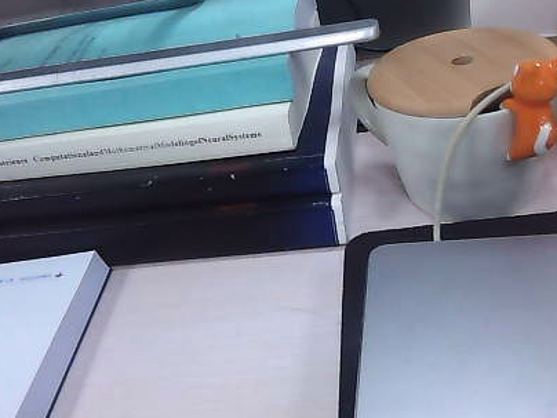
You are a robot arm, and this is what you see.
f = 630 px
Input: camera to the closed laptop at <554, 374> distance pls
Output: 8.8in
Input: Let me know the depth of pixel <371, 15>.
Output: 21.9in
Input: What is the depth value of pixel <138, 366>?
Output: 12.3in
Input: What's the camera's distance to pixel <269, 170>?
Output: 13.8in
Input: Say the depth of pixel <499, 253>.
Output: 11.1in
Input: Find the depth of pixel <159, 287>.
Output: 14.1in
